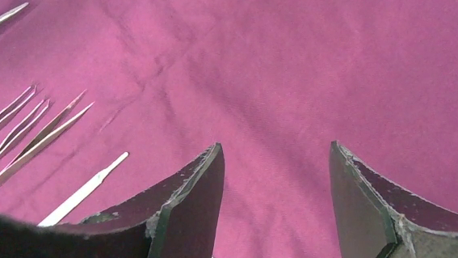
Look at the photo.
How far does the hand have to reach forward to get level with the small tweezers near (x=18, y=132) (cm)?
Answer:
11.8 cm
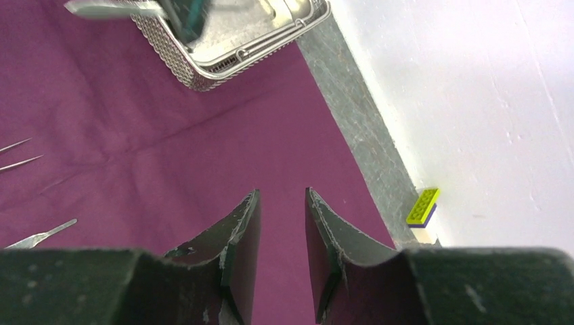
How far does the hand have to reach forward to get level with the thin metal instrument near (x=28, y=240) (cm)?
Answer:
2.3 cm
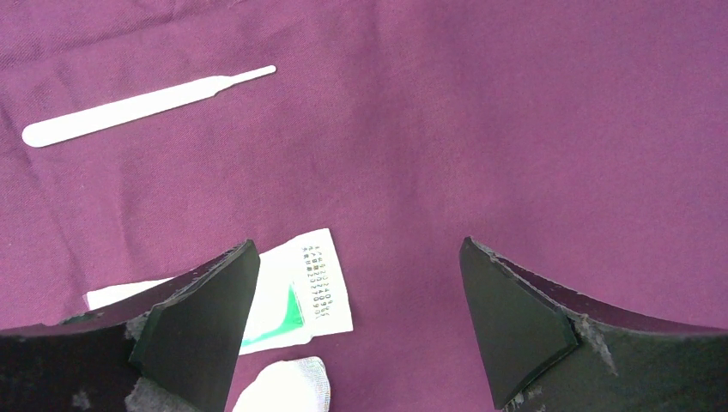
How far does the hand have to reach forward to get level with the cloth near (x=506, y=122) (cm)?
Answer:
9.3 cm
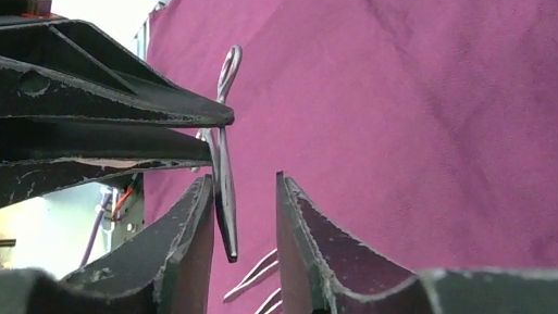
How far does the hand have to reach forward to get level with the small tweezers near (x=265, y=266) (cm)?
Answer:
5.0 cm
